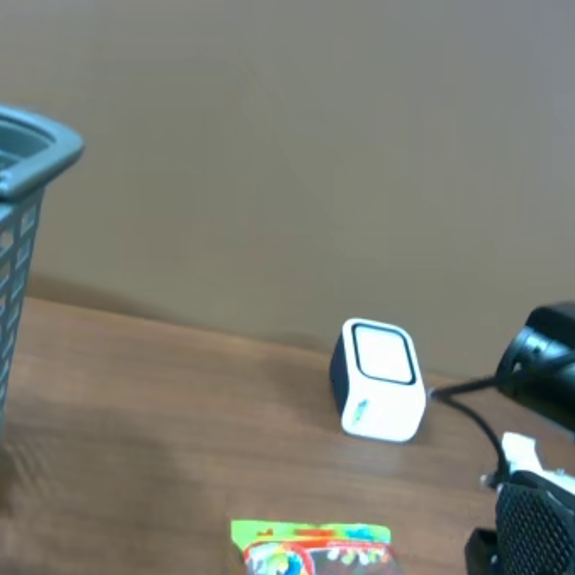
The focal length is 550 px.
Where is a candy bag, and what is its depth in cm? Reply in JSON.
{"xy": [321, 567], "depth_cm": 40.7}
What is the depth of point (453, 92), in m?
0.60
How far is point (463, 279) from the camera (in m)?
0.72
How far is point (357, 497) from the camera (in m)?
0.53
